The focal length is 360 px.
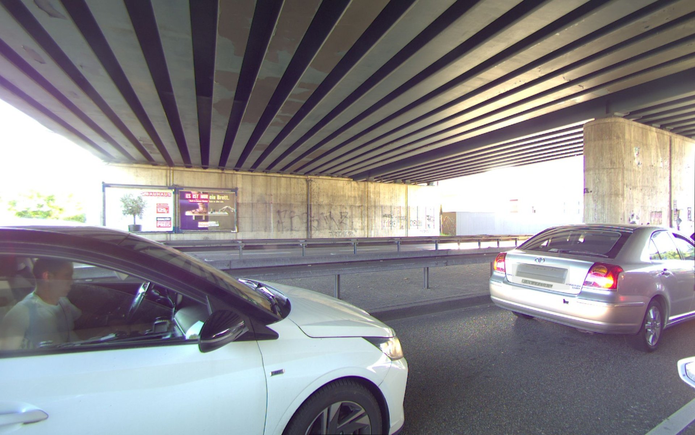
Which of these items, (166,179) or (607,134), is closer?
(607,134)

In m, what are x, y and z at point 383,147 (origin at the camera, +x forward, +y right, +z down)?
(19.03, 1.77, -3.71)

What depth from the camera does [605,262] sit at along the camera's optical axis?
3.96 meters

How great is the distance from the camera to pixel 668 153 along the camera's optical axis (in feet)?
46.8

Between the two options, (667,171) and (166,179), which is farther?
(166,179)

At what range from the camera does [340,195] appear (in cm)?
2904

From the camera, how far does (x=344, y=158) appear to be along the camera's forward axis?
2438 centimetres

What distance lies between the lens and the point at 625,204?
12.4 meters

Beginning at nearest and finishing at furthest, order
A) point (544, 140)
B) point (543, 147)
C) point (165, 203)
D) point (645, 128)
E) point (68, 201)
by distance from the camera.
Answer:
1. point (645, 128)
2. point (544, 140)
3. point (543, 147)
4. point (165, 203)
5. point (68, 201)

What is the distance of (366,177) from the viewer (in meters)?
31.1

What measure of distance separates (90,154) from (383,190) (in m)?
21.0

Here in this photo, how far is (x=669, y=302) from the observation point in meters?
4.50

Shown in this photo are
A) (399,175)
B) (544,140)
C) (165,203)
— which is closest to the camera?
(544,140)

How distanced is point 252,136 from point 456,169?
1585cm

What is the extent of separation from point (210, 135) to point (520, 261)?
48.7 ft

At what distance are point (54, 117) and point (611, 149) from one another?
21156 mm

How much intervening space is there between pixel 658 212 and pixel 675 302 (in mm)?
12137

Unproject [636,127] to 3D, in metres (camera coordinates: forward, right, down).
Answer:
(12.82, 10.31, -3.20)

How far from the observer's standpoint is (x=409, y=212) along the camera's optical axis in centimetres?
3281

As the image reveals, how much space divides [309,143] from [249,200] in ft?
31.0

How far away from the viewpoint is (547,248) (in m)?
4.46

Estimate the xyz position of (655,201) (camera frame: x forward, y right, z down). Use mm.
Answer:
(13668, 11724, -697)

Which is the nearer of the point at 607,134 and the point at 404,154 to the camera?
the point at 607,134
